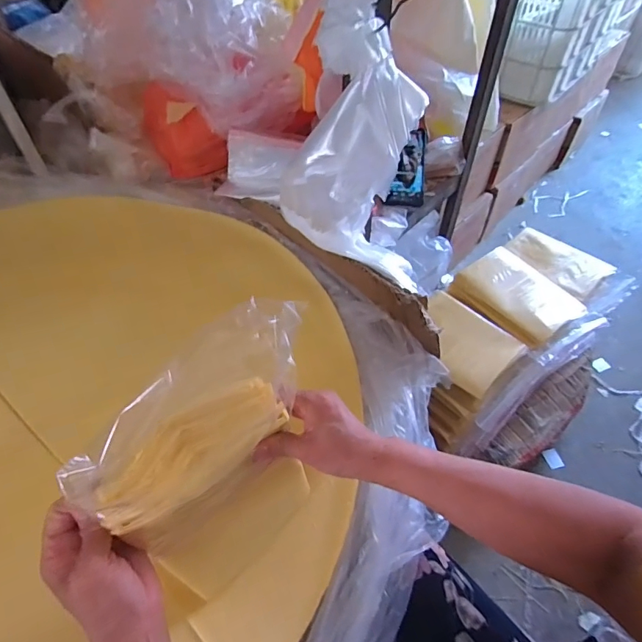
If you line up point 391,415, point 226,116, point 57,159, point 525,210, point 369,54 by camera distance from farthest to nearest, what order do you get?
point 525,210 → point 57,159 → point 226,116 → point 391,415 → point 369,54

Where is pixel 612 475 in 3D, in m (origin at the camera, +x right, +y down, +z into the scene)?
(0.668, 0.354, 0.989)

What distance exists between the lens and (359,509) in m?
0.499

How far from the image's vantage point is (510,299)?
809mm

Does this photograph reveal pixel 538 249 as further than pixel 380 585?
Yes

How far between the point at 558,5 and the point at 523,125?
0.956 feet

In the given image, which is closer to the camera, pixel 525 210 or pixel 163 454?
pixel 163 454

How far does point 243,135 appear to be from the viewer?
0.736 m

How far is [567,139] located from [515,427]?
1297mm

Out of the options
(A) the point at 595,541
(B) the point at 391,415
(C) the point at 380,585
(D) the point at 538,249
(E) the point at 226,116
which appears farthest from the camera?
(D) the point at 538,249

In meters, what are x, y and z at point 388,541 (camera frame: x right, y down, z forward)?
(0.075, 0.245, 0.480)

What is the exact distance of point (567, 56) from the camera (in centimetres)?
114.0

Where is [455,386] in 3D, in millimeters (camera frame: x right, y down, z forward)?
(231, 113, 741)

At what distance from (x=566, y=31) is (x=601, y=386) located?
2.947 feet

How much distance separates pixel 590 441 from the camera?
103.7 centimetres

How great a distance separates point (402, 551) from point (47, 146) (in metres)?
0.879

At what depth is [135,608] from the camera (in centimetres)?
30.4

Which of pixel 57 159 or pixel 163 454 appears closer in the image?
pixel 163 454

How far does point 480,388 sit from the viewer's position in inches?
28.07

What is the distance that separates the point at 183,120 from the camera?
737 millimetres

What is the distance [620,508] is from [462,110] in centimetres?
74.2

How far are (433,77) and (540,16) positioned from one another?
52.4 cm

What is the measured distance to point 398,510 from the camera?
1.634 feet
